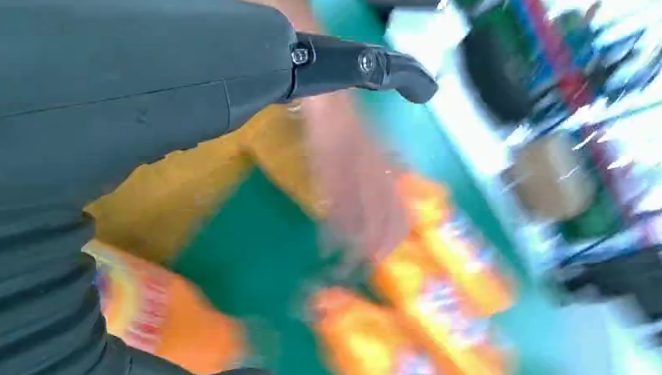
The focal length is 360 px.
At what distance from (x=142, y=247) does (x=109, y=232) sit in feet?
0.085

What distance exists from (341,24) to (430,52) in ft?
1.288

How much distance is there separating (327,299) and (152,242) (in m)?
0.162

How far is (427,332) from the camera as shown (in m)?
0.438

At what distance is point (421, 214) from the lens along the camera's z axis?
1.657ft

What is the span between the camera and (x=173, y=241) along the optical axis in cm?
29.9

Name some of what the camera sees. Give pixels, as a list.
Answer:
- bottle (167,324)

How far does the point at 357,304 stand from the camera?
0.347 metres

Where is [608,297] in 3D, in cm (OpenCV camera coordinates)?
(176.6, 69.9, 220.8)

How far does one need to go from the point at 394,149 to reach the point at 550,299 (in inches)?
27.24

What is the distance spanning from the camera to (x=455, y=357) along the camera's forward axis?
44.8 centimetres

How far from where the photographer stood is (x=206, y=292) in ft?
1.003

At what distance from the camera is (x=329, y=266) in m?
0.419

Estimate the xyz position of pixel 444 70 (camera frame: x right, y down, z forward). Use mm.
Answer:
(312, -323, 970)

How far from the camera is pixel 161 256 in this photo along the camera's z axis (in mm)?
289
